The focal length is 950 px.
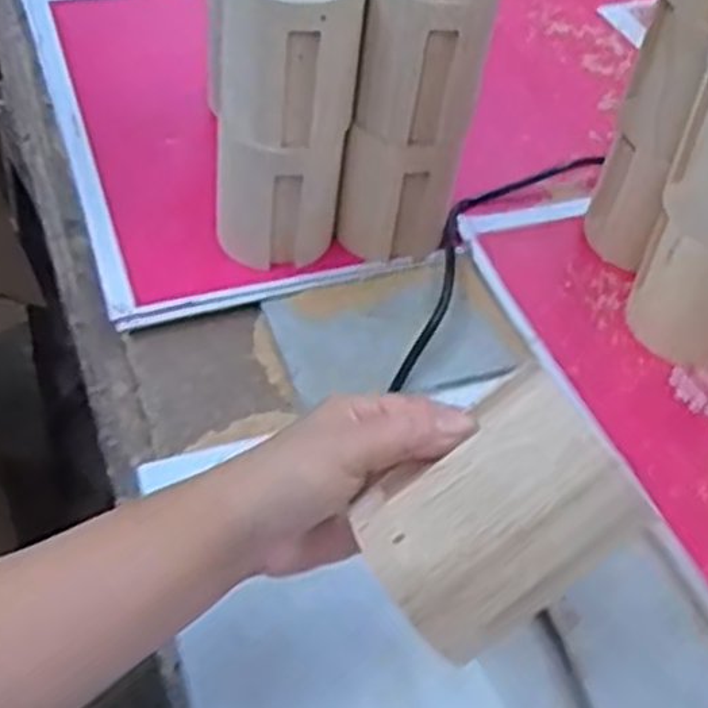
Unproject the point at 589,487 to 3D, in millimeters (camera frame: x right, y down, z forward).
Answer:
(87, 48, 360)

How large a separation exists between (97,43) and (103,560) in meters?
0.560

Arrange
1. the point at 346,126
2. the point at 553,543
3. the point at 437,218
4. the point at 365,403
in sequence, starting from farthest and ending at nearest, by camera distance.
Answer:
the point at 437,218, the point at 346,126, the point at 365,403, the point at 553,543

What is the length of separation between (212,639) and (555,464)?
219mm

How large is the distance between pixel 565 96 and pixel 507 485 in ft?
1.764

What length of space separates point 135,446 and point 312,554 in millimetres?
189

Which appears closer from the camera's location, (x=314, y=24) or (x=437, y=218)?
(x=314, y=24)

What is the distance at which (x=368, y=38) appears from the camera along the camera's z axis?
534 millimetres

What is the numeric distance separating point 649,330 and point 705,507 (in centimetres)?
12.0

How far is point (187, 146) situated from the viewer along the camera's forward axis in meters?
0.699

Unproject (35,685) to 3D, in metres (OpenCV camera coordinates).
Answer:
(-0.118, 0.122, 0.374)

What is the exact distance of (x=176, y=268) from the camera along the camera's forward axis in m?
0.617

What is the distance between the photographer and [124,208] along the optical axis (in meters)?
0.650

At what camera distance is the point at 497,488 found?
1.203 ft

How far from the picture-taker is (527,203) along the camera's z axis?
2.314 ft

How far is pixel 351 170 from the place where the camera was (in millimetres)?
605

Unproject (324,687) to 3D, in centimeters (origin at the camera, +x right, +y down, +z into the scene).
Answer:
(-1.3, 15.3, 46.5)

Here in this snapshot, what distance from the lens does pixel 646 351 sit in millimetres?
616

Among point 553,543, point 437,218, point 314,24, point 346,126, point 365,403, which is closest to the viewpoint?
point 553,543

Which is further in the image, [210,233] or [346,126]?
[210,233]

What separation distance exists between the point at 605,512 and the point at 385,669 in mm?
156

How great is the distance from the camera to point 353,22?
520mm

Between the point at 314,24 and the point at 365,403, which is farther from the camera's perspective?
the point at 314,24
